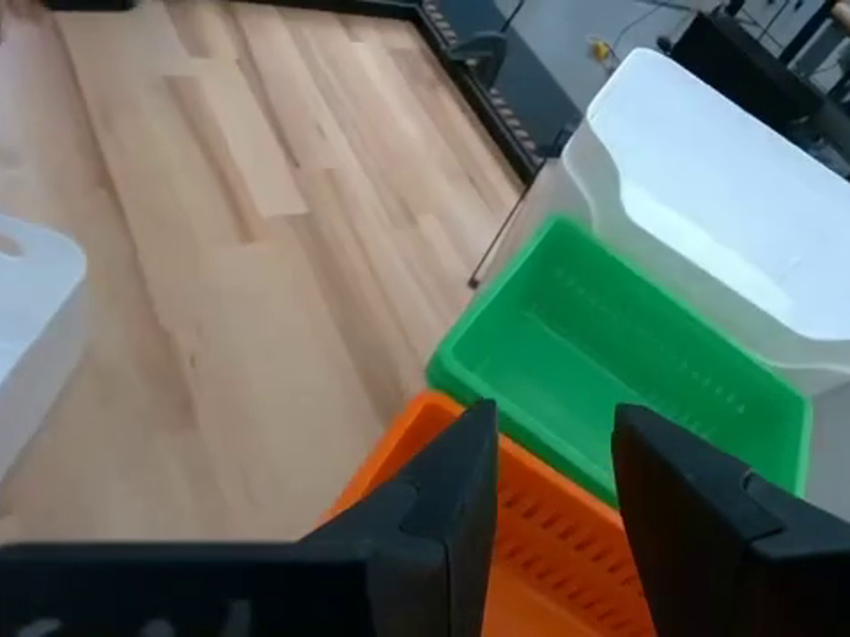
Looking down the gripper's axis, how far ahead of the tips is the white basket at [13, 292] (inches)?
8.3

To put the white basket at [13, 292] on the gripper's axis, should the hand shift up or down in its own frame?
down

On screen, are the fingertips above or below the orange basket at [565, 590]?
above

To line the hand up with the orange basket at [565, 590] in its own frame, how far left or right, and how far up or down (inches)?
right 0.5, then down 4.7

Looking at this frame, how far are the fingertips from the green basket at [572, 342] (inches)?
7.6

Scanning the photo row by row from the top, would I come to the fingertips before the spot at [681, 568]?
yes

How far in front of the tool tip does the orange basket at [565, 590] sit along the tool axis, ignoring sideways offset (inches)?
3.0

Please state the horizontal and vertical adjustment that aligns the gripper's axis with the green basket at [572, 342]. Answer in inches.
right 0.9, then down 2.3

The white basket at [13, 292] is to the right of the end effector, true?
no

